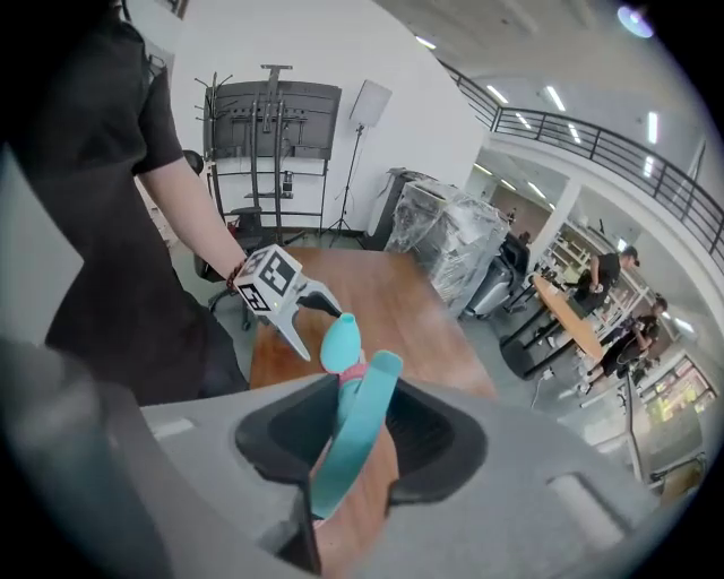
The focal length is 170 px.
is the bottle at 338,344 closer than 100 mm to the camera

no

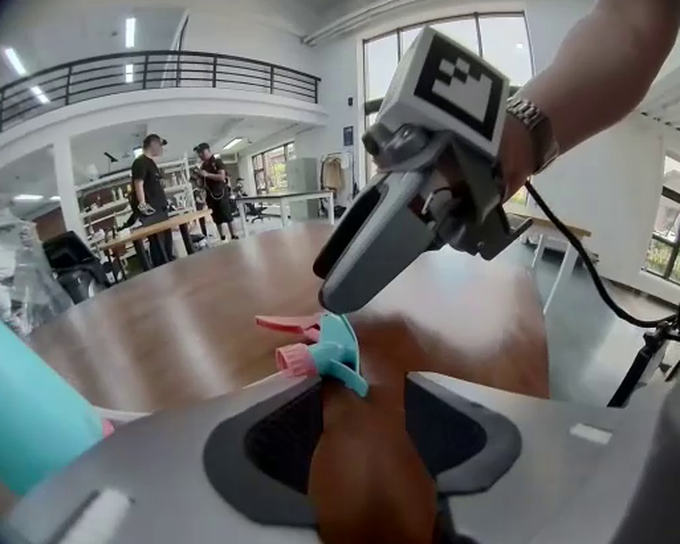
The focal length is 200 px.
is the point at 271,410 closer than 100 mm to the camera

yes

